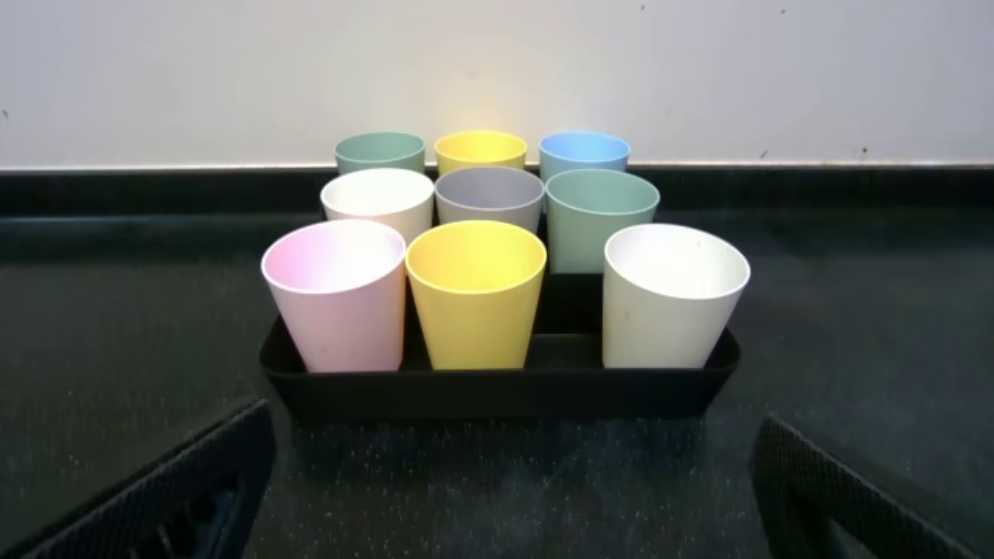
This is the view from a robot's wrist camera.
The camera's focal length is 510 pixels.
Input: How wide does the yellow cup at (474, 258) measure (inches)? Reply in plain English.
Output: Measured across, the yellow cup at (474, 258) comes to 2.5 in.
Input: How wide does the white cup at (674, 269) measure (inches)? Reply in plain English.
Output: Measured across, the white cup at (674, 269) comes to 2.5 in.
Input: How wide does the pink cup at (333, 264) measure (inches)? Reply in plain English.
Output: Measured across, the pink cup at (333, 264) comes to 2.5 in.
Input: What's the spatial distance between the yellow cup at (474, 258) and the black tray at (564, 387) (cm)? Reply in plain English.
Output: The yellow cup at (474, 258) and the black tray at (564, 387) sit about 9.3 cm from each other.
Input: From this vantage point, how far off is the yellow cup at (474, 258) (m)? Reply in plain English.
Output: Relative to the camera, the yellow cup at (474, 258) sits at a depth of 0.305 m.
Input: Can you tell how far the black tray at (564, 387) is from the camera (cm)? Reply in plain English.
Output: The camera sees the black tray at (564, 387) at a depth of 27.0 cm.
